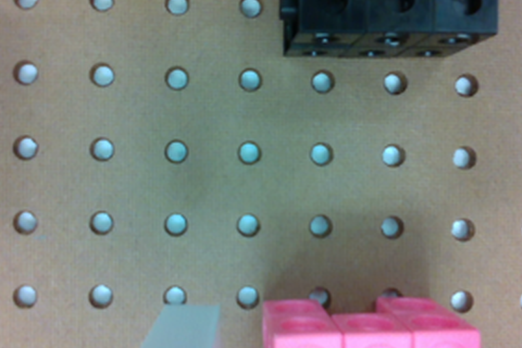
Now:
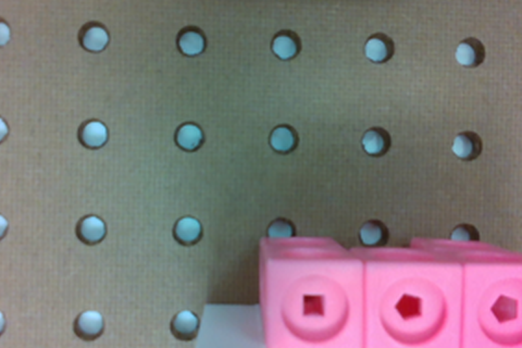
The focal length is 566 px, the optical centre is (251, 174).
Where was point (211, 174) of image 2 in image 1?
[266, 255]
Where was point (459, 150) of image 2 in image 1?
[457, 232]
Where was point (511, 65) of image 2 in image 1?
[497, 167]
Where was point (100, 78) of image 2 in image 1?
[181, 183]
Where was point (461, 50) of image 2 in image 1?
[458, 155]
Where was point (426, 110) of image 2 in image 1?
[431, 203]
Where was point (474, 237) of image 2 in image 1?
[469, 300]
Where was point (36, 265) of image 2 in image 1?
[134, 326]
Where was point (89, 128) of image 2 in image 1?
[172, 220]
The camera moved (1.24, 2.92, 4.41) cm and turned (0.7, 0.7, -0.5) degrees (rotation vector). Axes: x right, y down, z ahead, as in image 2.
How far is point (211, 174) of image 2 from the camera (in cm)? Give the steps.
Match in image 1: (266, 255)
Lens distortion: small
Corrected for the turn = (266, 255) rotated by (-0.7, -0.7, 0.5) degrees = (258, 262)
Disparity in y = 262 − 174 = 88 px
Pixels from centre = 262 − 174 = 88 px
Depth = (focal length × move down − pixels from centre × move ahead) ÷ disparity = (566 × 2.92 − 88 × 4.41) ÷ 88 = (1652.72 − 388.08) ÷ 88 = 1264.64 ÷ 88 = 14.4 cm
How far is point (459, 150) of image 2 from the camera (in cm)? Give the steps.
Match in image 1: (457, 232)
Lens distortion: small
Corrected for the turn = (457, 232) rotated by (-0.7, -0.7, 0.5) degrees = (449, 240)
Disparity in y = 240 − 150 = 90 px
Pixels from centre = 240 − 174 = 66 px
Depth = (focal length × move down − pixels from centre × move ahead) ÷ disparity = (566 × 2.92 − 66 × 4.41) ÷ 90 = (1652.72 − 291.06) ÷ 90 = 1361.66 ÷ 90 = 15.1 cm
